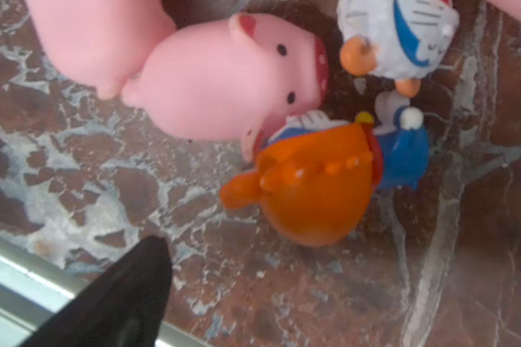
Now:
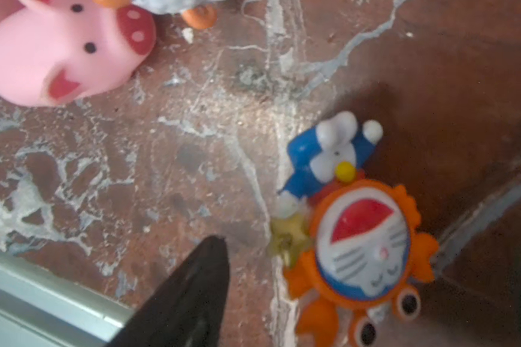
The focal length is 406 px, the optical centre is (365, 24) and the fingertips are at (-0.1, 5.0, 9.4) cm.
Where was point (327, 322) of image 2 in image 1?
out of view
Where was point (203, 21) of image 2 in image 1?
[412, 89]
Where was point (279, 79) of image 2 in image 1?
[454, 154]
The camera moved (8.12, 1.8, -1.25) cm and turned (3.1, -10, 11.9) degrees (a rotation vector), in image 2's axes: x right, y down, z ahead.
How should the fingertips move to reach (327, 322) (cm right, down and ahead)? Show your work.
Match in image 1: out of view, so can't triangulate
Estimated depth: about 9.4 cm
Right of the camera: about -0.9 cm
Down from the camera: about 6.5 cm
From the fingertips = (right, down, depth) - fingertips = (-0.9, 6.5, 9.4) - (-0.1, 5.0, 9.4) = (-0.8, 1.5, 0.0) cm
Between the fingers? maybe
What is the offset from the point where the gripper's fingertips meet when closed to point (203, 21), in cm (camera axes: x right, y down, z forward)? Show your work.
Match in image 1: (412, 89)
Lens distortion: small
Without the rotation = (412, 89) rotated by (-3.1, 10, -11.9) degrees = (502, 95)
Parallax in x = 502 - 203 = 299 px
Pixels from centre = 502 - 365 = 137 px
Depth = (focal length * move right - pixels from centre * move ahead) / parallax = (406 * 8.12 - 137 * (-1.25)) / 299 = (3296.72 - (-171.25)) / 299 = 3467.97 / 299 = 11.6 cm
Right of the camera = (x - centre x) * depth / focal length = (203 - 365) * 11.6 / 406 = -4.6 cm
Down from the camera = (y - centre y) * depth / focal length = (21 - 24) * 11.6 / 406 = -0.1 cm
From the fingertips = (right, down, depth) - fingertips = (-4.6, -0.1, 11.6) - (-0.1, 5.0, 9.4) = (-4.5, -5.1, 2.2) cm
Between the fingers? no
